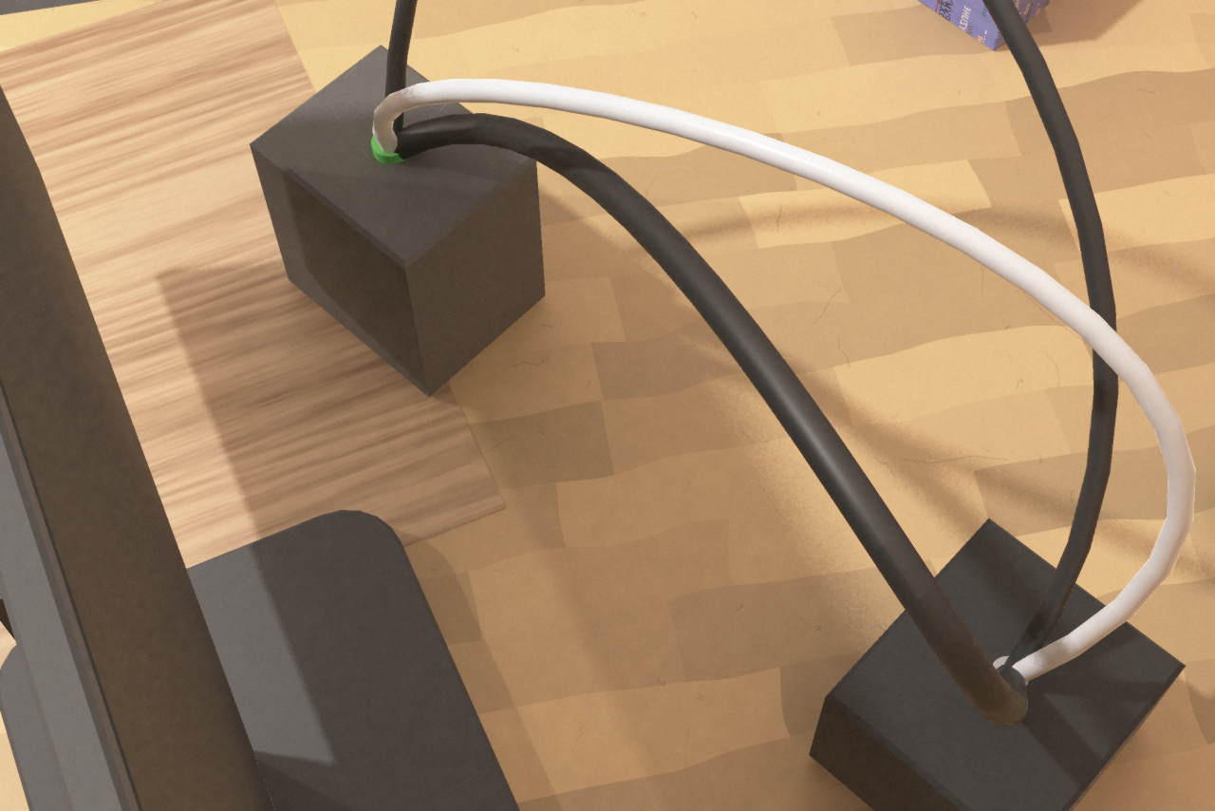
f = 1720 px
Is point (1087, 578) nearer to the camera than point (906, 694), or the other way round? The closer one is point (906, 694).
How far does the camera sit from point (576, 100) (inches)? 21.2in.
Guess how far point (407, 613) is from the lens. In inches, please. Approximately 27.4in.
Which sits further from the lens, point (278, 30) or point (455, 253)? I'd go with point (278, 30).
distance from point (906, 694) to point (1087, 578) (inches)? roughly 5.3in
